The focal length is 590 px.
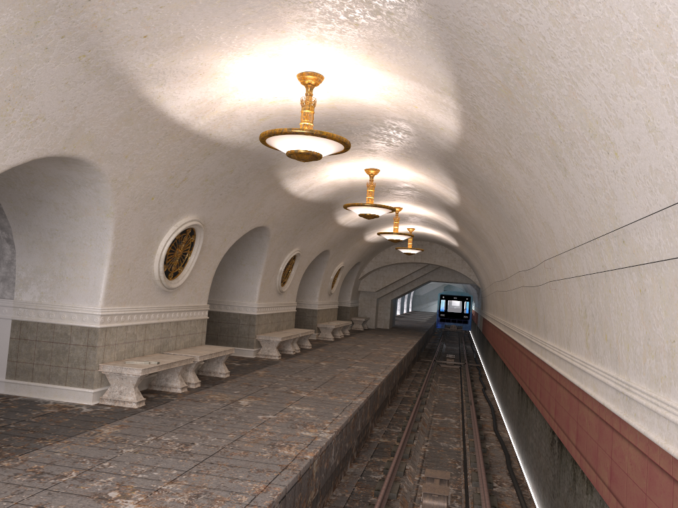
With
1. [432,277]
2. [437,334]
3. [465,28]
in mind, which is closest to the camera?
[465,28]

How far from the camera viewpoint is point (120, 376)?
7.51 metres

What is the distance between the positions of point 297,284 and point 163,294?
7.53m

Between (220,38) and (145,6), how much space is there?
87 centimetres

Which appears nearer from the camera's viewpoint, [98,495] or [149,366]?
[98,495]

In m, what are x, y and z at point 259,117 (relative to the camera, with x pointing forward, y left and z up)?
(7.61, 1.03, 1.77)

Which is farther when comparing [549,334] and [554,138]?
[549,334]

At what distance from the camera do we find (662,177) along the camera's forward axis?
2.72 metres

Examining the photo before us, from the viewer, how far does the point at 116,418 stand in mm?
6835

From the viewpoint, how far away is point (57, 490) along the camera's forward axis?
4.48 m

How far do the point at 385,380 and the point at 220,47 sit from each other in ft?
25.8

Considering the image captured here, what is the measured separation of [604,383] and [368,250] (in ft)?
61.6

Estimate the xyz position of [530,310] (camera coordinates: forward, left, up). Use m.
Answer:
(8.94, -2.91, -0.86)

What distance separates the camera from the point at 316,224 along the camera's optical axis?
1469 cm

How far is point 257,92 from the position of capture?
269 inches

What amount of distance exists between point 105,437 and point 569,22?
18.4ft

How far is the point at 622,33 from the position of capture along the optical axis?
2.44 m

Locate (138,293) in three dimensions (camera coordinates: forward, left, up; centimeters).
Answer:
(834, 286, -56)

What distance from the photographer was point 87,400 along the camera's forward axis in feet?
24.4

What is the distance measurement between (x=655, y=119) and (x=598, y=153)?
89 centimetres

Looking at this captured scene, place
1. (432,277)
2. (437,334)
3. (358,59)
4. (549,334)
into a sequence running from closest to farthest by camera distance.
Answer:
(358,59) < (549,334) < (432,277) < (437,334)

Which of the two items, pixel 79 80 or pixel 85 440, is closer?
pixel 79 80

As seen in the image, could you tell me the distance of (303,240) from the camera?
14953 millimetres
